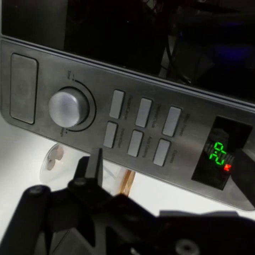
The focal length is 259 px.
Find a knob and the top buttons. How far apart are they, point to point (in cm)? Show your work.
Knob: pixel (68, 107), depth: about 21.1 cm
Top buttons: pixel (172, 121), depth: about 19.4 cm
Offset across the image: about 8.3 cm
Depth offset = 21.1 - 19.4 = 1.7 cm
Distance = sqrt(offset across the image^2 + depth offset^2) = sqrt(8.3^2 + 1.7^2) = 8.5 cm
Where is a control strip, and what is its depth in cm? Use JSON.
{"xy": [155, 131], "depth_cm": 20.3}
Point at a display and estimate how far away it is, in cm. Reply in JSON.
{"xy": [218, 152], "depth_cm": 19.2}
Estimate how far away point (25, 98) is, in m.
0.239
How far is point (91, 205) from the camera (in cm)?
10.0
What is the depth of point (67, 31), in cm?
20.4
